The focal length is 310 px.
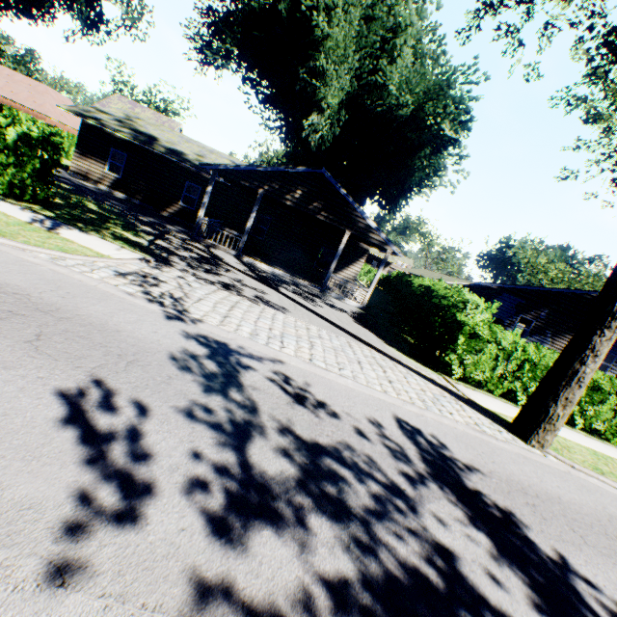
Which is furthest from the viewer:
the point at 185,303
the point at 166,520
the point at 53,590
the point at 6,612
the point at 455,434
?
the point at 185,303

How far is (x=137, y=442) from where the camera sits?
2.94 meters

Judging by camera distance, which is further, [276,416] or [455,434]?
[455,434]

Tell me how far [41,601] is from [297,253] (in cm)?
2070

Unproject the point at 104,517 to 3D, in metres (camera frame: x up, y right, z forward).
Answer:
(-1.51, -1.48, 2.24)

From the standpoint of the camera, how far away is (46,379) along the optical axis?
3.21m

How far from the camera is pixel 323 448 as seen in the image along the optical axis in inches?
159

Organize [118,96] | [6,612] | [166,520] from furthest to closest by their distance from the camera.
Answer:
[118,96], [166,520], [6,612]

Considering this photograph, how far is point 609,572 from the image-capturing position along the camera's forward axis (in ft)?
13.4

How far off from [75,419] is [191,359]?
1930mm

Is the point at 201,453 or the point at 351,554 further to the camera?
the point at 201,453

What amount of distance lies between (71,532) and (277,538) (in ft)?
4.94

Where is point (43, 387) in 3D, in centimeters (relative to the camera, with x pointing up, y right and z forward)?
(-79, -266, 310)

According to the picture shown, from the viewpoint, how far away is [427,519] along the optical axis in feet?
11.8

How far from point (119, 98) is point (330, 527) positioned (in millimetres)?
67077

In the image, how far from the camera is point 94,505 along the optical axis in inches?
89.8

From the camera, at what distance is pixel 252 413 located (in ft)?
13.5

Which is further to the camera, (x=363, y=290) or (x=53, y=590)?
(x=363, y=290)

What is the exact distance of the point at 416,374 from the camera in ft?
30.4

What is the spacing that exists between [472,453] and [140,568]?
18.6 feet

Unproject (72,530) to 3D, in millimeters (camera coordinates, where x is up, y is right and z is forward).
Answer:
(-1500, -1591, 2082)

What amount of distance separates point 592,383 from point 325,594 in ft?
42.5

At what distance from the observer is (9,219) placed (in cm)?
705
